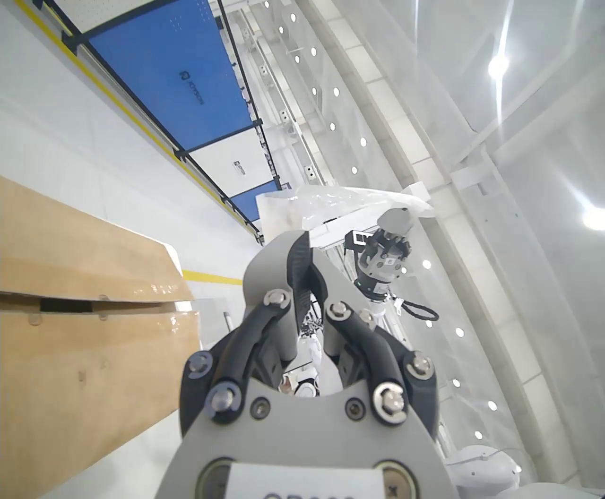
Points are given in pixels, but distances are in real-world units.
Length of the straight line joining pixel (x=473, y=132) and pixel (x=153, y=76)?
Answer:
4.52 m
Can you tell me whether pixel (x=473, y=132) or pixel (x=290, y=67) is closer to the camera?
Answer:
pixel (x=473, y=132)
Say which is nearer to the lens: pixel (x=543, y=143) or pixel (x=347, y=45).
Answer:
pixel (x=543, y=143)
